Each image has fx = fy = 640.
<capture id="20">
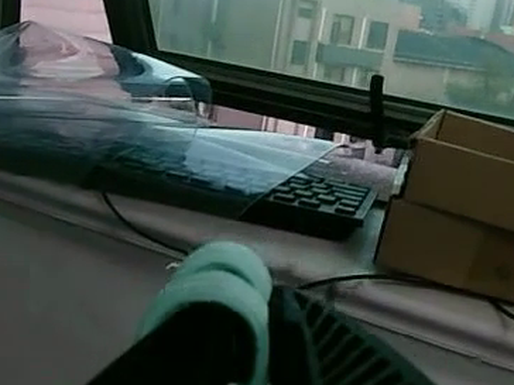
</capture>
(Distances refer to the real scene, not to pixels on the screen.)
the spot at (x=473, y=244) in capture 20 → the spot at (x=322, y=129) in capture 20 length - 30cm
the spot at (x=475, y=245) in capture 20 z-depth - 37cm
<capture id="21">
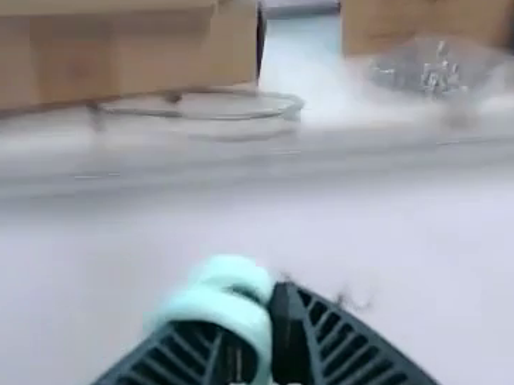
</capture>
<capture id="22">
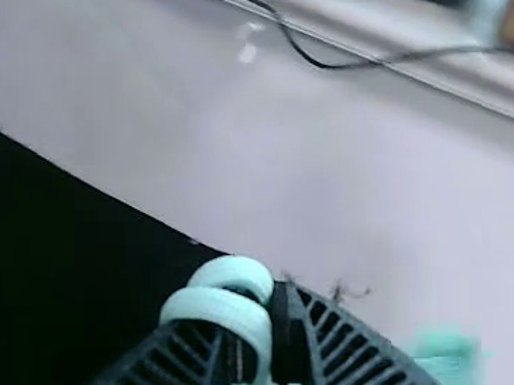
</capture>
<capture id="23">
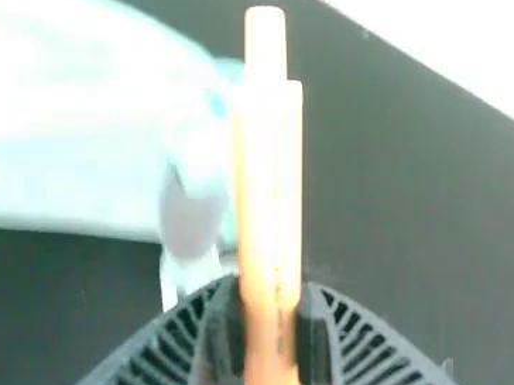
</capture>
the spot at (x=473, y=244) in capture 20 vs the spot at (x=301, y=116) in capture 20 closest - The spot at (x=473, y=244) in capture 20
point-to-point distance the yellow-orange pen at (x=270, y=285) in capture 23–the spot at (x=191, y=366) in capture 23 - 3cm
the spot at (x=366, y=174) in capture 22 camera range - 42cm
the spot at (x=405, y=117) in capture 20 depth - 62cm
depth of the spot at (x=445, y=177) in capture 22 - 39cm
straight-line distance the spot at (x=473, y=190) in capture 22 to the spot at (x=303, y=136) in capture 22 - 12cm
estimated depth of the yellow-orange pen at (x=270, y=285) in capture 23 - 13cm
